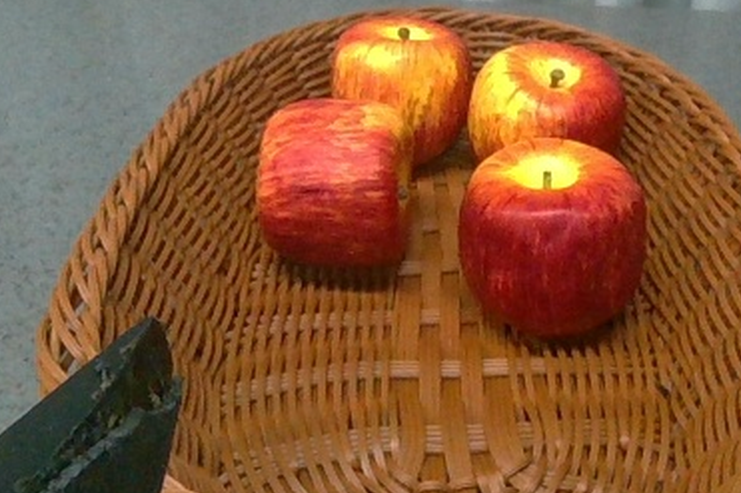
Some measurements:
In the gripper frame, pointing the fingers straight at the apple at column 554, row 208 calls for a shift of 36 mm right and 76 mm down.
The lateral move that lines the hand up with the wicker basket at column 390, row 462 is 18 mm left.
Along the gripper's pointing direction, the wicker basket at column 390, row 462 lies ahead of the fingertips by 92 mm.
